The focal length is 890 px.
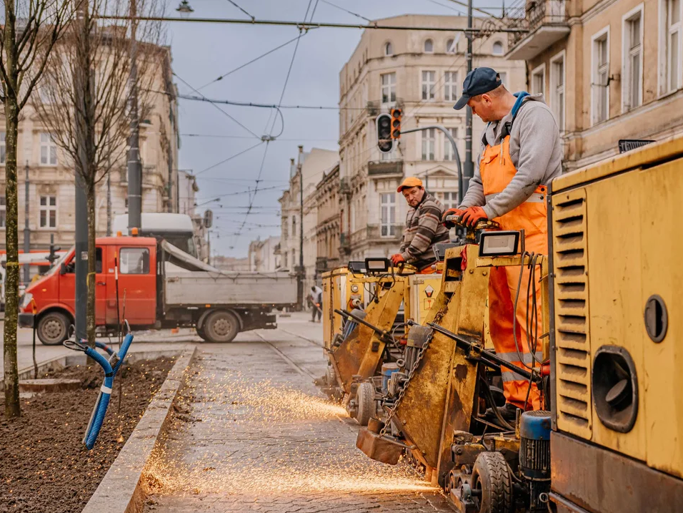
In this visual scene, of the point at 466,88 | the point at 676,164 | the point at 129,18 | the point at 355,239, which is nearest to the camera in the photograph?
the point at 676,164

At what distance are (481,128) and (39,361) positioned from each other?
142 feet

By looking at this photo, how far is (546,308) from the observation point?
446 centimetres

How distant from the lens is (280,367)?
14.5 metres

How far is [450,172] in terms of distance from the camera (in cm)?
5541

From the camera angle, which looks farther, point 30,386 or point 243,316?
point 243,316

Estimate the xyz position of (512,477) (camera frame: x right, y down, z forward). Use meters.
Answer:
(0.76, 0.98, 3.93)

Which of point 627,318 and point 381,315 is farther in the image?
point 381,315

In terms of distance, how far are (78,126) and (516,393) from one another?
30.2 feet

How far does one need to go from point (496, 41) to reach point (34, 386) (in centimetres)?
5106

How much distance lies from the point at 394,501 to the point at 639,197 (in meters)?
3.08

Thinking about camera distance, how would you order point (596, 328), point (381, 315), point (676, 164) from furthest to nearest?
point (381, 315) → point (596, 328) → point (676, 164)

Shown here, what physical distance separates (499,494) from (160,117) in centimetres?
5729

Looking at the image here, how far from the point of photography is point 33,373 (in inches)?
481

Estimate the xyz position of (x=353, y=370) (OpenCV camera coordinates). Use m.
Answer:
(0.11, 1.09, 8.52)

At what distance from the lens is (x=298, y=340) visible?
2299 centimetres

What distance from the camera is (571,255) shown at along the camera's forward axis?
3.01 meters

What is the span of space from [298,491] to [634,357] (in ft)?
10.8

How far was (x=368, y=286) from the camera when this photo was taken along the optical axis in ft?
33.8

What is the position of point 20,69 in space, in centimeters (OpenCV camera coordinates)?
(-274, -159, 765)

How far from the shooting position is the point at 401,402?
4703 mm

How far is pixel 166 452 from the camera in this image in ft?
22.6

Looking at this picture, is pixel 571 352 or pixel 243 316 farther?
pixel 243 316
